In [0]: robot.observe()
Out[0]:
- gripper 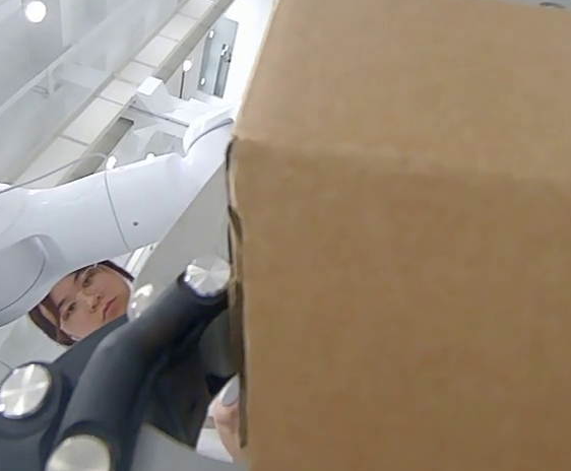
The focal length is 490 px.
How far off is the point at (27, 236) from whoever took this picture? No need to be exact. 48 cm
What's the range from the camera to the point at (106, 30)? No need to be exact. 513 cm
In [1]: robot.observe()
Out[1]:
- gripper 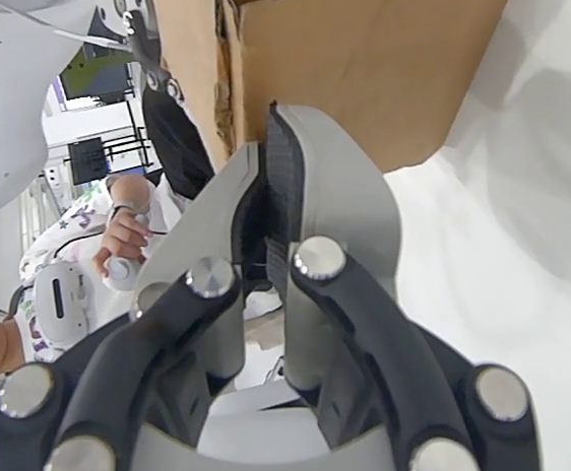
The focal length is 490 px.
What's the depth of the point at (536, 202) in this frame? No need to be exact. 14 cm
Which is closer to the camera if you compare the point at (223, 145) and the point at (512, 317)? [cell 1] the point at (223, 145)
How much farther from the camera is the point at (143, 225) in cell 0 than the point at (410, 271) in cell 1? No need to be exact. 26 cm
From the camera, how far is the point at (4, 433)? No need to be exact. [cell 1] 7 cm
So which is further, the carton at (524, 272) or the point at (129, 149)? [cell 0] the point at (129, 149)
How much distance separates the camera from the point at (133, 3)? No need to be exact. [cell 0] 528 cm
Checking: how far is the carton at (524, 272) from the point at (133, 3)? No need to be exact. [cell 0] 617 cm
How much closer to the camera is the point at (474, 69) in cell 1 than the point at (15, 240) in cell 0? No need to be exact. 34 cm
